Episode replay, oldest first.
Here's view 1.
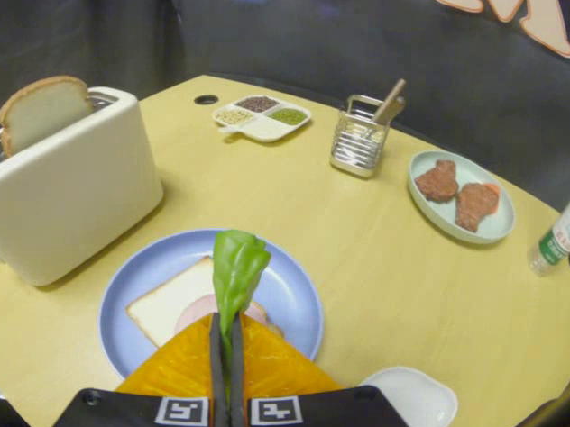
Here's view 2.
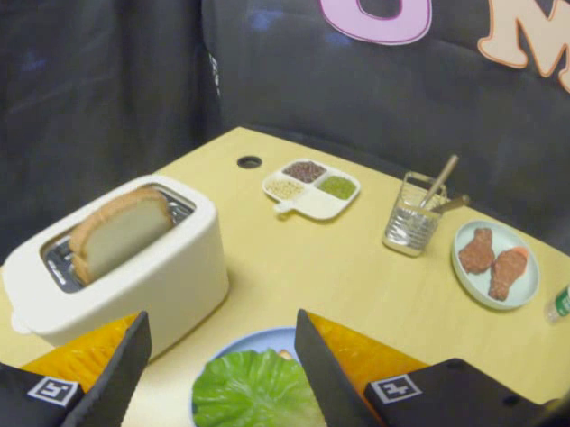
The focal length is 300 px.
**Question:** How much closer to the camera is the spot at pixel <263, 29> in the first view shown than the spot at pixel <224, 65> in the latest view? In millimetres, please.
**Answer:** 120 millimeters

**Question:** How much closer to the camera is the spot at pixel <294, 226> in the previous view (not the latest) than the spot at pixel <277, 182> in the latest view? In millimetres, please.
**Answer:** 183 millimeters

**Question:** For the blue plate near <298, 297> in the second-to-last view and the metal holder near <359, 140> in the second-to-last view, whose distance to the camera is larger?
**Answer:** The metal holder

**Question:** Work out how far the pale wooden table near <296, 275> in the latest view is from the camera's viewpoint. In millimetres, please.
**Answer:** 421 millimeters

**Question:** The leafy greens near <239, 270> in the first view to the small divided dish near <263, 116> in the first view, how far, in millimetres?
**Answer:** 474 millimeters

